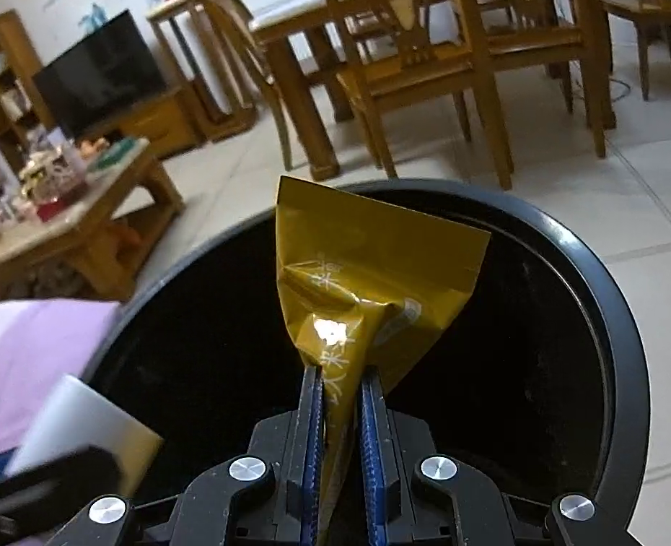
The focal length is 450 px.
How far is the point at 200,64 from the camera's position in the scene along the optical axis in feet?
10.34

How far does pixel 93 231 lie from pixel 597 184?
200.7 centimetres

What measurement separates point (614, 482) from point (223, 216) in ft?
7.21

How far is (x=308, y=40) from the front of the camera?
235.2cm

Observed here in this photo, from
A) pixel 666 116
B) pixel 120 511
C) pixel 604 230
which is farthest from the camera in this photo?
pixel 666 116

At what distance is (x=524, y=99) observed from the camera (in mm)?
2074

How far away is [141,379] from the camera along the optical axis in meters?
0.25

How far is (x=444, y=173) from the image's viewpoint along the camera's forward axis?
177.0cm

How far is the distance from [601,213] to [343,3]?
3.467ft

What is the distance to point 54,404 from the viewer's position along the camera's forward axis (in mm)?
119

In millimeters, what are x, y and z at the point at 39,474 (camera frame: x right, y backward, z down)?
(-86, -100, 58)

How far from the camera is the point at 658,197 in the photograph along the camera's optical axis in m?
1.23

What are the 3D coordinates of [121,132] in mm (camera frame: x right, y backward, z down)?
(-1728, -3213, -1142)

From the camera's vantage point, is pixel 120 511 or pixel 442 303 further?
pixel 442 303

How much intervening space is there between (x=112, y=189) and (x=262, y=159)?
962 millimetres

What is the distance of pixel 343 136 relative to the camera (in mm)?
2404

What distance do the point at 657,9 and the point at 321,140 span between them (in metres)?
1.93

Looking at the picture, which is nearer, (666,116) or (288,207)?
(288,207)

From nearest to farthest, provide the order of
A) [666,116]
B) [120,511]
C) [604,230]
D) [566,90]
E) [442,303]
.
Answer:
[120,511]
[442,303]
[604,230]
[666,116]
[566,90]

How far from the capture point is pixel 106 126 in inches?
126.18

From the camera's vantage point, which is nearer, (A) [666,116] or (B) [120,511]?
(B) [120,511]

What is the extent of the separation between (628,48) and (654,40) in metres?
0.34

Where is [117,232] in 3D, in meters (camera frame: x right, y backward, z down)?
(-1.060, -2.003, -0.202)
